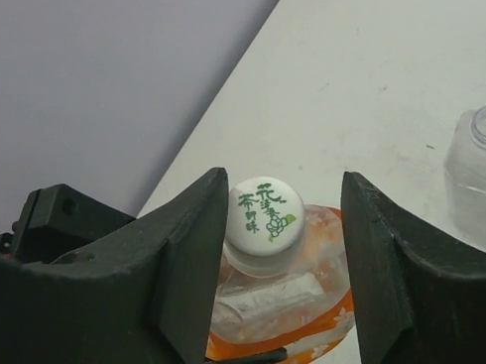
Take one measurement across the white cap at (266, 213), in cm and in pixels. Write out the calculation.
True span ≈ 3.5 cm
Endpoints: (260, 275), (271, 178)
Apparent span = √((271 - 260)² + (275 - 178)²) = 98 px
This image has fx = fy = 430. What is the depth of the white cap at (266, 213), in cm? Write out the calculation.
Distance = focal length × true span / apparent span = 430 × 3.5 / 98 = 15.4 cm
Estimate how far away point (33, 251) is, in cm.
18.5
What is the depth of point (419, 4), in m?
0.744
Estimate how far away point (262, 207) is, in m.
0.152
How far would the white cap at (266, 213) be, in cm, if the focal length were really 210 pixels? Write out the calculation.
Distance = focal length × true span / apparent span = 210 × 3.5 / 98 = 7.5 cm
